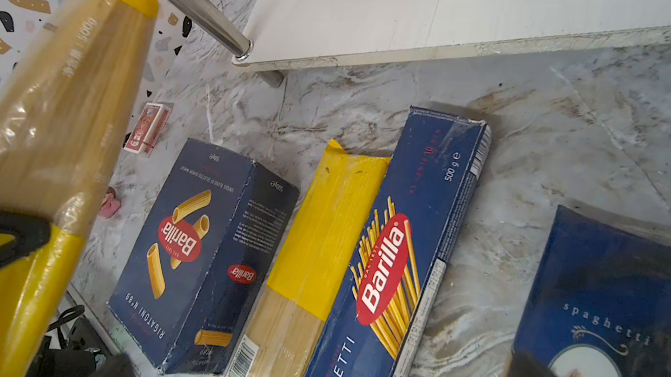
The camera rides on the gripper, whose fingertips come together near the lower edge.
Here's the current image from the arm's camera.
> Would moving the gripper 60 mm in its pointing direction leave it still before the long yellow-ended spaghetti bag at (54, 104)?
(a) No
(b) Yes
(b) Yes
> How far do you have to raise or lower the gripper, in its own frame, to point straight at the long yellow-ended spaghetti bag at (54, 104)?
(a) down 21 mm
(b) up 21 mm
(b) up 21 mm
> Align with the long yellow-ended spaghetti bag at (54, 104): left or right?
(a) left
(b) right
(a) left
